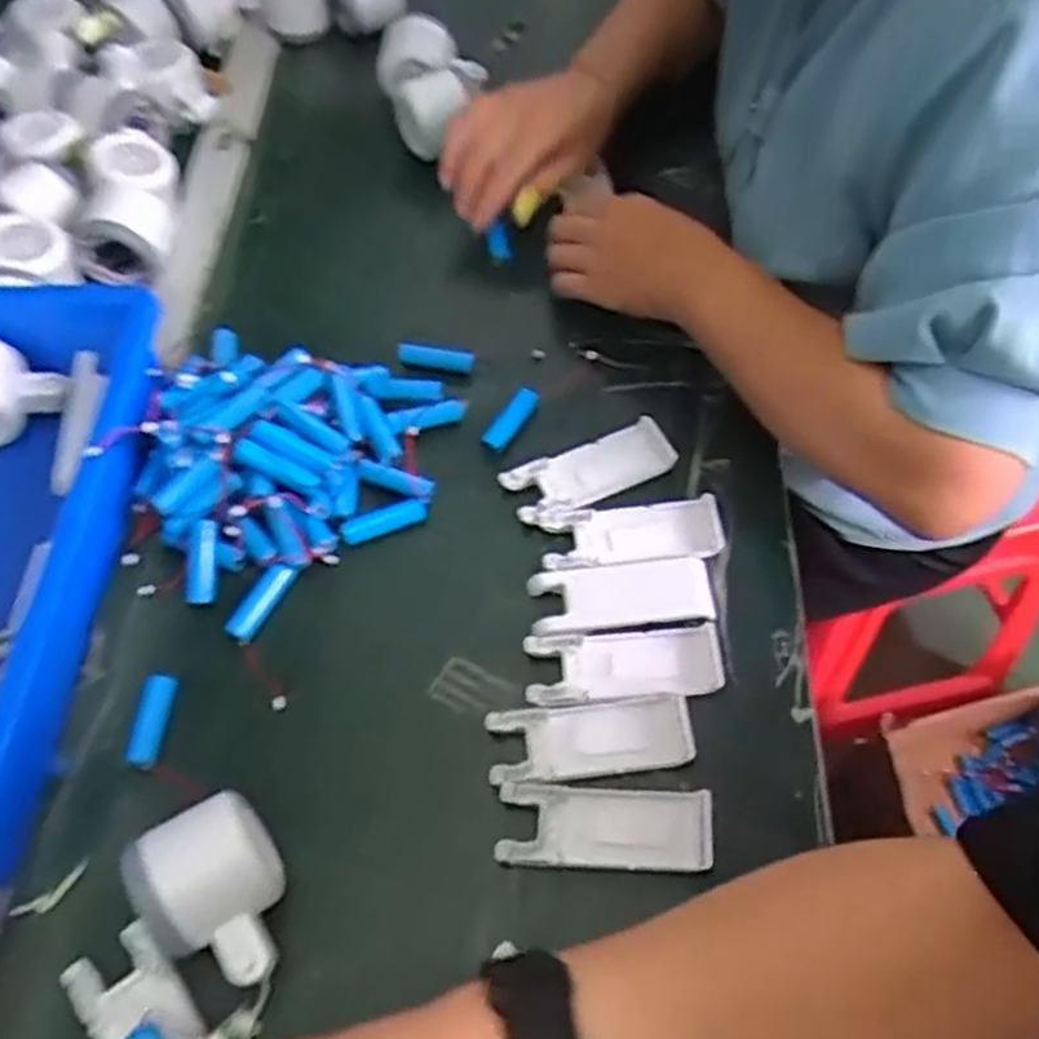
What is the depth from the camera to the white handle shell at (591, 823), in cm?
45.6
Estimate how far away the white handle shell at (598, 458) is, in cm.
56.5
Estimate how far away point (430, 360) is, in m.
0.606
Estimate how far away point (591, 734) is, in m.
0.474
